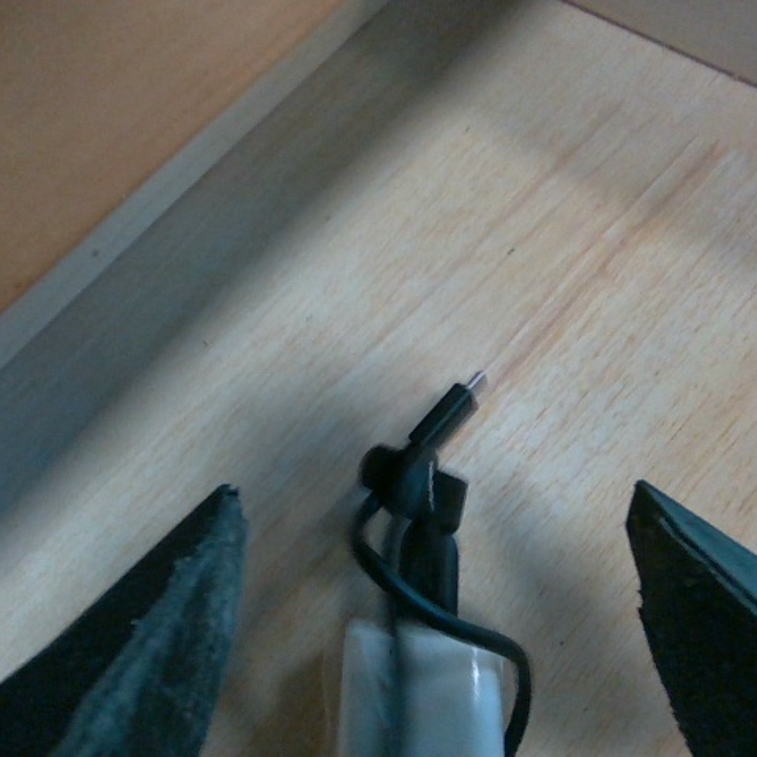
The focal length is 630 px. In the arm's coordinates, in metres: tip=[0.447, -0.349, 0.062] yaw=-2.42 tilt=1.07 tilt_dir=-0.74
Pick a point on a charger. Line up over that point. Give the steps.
Charger: pixel (412, 693)
Going straight down, the gripper lands at: (440, 600)
Gap right in the image ≈ -0.006 m
Gap up in the image ≈ -0.022 m
Image right, in the arm's axes = (cos(yaw), sin(yaw)) = (cos(-2.42), sin(-2.42)) = (-0.751, -0.661)
Image up, in the arm's axes = (-sin(yaw), cos(yaw)) = (0.661, -0.751)
Move = gap right · image right + gap up · image up = -0.006 · (-0.751, -0.661) + (-0.022) · (0.661, -0.751) = (-0.010, 0.020) m
Target = tip + move = (0.447, -0.349) + (-0.010, 0.020) = (0.437, -0.329) m
Length of the move = √((-0.010)² + 0.020²) = 0.022 m
Lined up before the move (within 0.02 m)? 0.022 ≥ 0.02, so no
